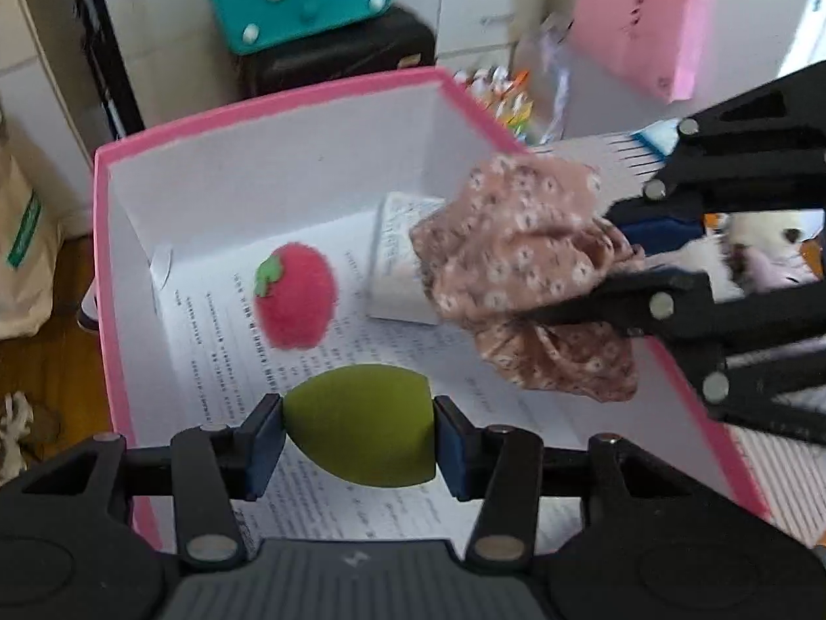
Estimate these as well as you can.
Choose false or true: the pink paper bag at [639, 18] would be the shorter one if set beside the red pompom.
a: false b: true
a: false
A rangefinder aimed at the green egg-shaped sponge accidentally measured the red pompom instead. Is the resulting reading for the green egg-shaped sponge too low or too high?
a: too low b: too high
b: too high
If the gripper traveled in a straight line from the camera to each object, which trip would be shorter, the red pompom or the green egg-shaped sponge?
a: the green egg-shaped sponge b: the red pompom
a: the green egg-shaped sponge
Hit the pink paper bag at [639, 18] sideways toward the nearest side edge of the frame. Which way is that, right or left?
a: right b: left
a: right
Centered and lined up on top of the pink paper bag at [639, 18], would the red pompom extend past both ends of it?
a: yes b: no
b: no
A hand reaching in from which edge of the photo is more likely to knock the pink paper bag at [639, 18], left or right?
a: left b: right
b: right
